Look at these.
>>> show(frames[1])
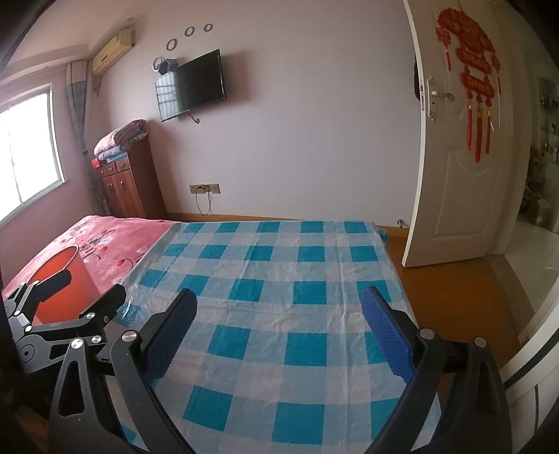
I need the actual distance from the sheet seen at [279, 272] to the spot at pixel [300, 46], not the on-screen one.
About 142.3 cm
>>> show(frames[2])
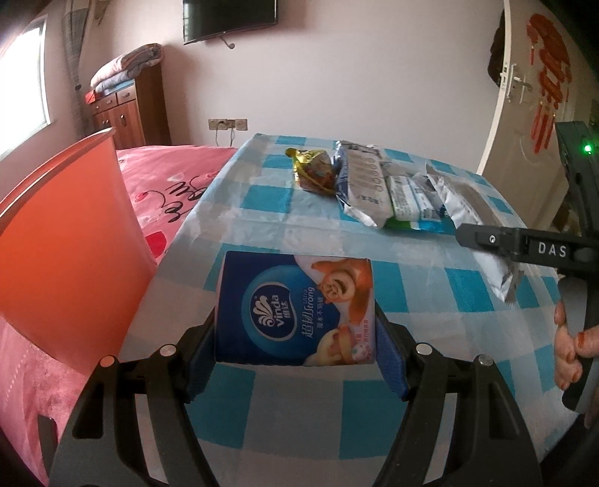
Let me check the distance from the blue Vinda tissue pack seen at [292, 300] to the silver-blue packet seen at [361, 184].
About 19.3 cm
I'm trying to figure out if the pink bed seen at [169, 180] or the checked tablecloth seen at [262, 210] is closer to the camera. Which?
The checked tablecloth
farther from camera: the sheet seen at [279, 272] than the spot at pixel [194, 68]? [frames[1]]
No
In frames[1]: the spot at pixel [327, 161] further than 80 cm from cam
Yes
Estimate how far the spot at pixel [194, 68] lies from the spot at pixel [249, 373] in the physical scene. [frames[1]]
About 180.4 cm
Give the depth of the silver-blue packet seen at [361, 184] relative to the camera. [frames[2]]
About 24.5 cm
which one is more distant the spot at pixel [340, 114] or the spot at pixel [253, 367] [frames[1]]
The spot at pixel [340, 114]
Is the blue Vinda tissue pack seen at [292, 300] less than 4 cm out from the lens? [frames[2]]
No
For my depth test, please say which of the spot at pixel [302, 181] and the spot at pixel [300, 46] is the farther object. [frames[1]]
The spot at pixel [302, 181]
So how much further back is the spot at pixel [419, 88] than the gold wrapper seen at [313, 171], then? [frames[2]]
About 72.6 cm
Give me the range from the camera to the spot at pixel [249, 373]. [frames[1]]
About 23.5 cm
